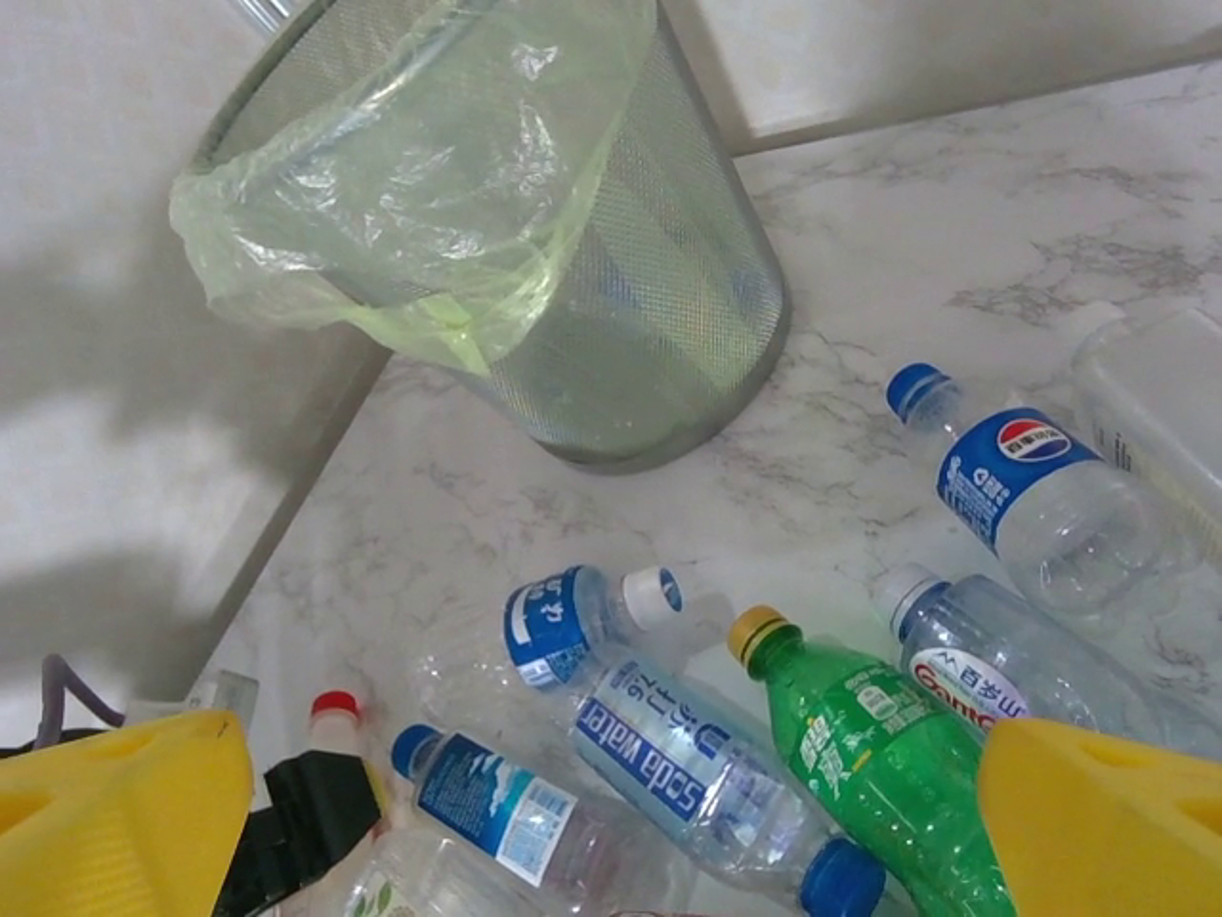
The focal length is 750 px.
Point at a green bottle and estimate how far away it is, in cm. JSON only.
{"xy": [888, 759], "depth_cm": 27.1}
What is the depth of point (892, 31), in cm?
51.0
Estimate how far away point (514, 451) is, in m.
0.586
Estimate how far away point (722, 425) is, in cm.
47.8
